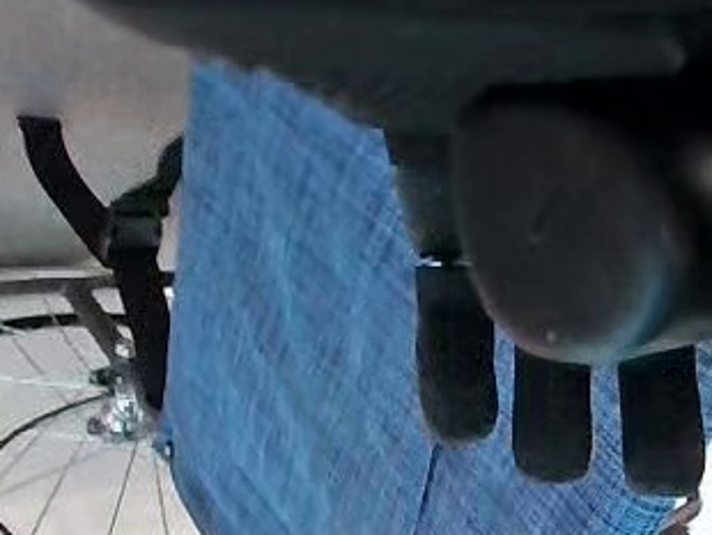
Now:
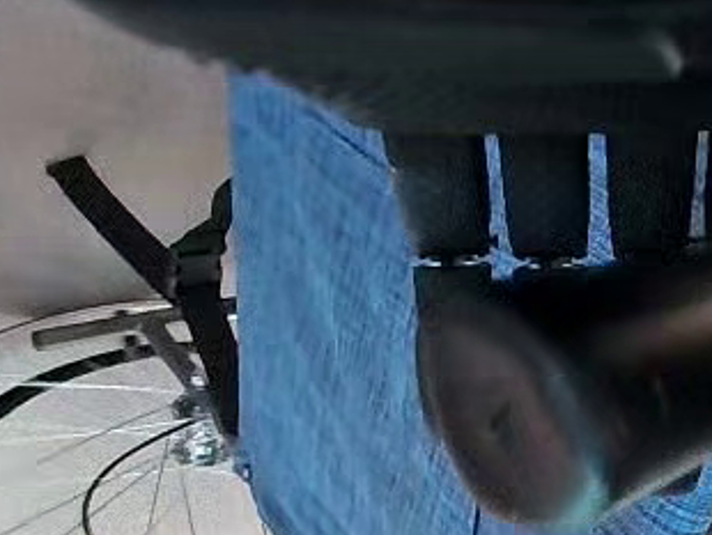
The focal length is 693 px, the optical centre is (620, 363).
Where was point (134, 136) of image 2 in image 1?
[82, 94]
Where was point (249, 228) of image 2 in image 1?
[200, 185]
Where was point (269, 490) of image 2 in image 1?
[192, 467]
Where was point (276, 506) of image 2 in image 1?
[198, 485]
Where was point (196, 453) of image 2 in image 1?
[112, 428]
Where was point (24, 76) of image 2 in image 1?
out of view
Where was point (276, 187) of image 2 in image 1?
[240, 141]
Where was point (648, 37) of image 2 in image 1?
on the gripper
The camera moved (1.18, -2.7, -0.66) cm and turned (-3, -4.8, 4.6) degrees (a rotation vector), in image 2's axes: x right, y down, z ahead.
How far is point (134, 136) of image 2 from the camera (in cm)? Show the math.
Same point in image 1: (82, 94)
Lens distortion: small
With the camera's turn undone = (82, 94) rotated by (3, 4.8, -4.6) degrees = (140, 109)
Shift in y = 109 - 136 = -27 px
Pixels from centre = 109 - 363 = -254 px
Depth = (focal length * move down - pixels from centre * move ahead) / shift = (693 * (-2.7) - (-254) * (-0.66)) / (-27) = (-1871.1 - 167.64) / (-27) = -2038.74 / (-27) = 75.5 cm
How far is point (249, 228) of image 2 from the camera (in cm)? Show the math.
Same point in image 1: (200, 185)
Lens distortion: small
With the camera's turn undone = (200, 185) rotated by (3, 4.8, -4.6) degrees = (257, 186)
Shift in y = 186 - 228 = -42 px
Pixels from centre = 186 - 363 = -177 px
Depth = (focal length * move down - pixels from centre * move ahead) / shift = (693 * (-2.7) - (-177) * (-0.66)) / (-42) = (-1871.1 - 116.82) / (-42) = -1987.92 / (-42) = 47.3 cm
